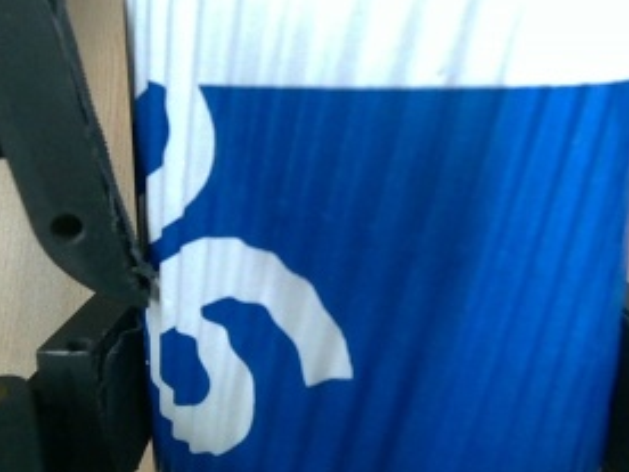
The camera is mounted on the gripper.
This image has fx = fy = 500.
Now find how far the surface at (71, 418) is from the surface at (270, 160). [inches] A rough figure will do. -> approximately 2 in
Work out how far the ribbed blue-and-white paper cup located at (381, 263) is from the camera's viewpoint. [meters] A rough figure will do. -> approximately 0.05 m
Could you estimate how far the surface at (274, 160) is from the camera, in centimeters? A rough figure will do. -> approximately 5 cm
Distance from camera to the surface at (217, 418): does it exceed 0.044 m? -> yes
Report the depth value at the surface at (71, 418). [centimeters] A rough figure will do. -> approximately 7 cm
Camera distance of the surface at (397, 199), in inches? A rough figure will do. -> approximately 2 in
